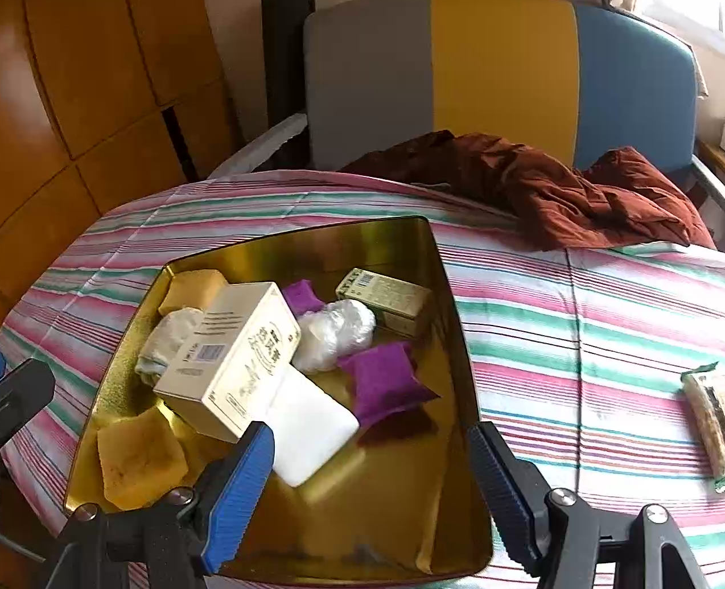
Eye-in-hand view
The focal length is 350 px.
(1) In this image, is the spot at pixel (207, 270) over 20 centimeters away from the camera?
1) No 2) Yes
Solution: 2
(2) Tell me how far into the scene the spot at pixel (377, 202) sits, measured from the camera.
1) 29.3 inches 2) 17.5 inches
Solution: 2
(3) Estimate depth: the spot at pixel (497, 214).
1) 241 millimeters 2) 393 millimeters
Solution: 2
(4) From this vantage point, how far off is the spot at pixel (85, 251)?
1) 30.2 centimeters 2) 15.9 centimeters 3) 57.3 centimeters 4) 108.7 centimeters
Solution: 3
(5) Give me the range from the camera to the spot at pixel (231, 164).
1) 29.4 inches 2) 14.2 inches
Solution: 1
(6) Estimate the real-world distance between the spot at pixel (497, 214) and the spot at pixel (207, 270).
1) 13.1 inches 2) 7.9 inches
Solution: 1
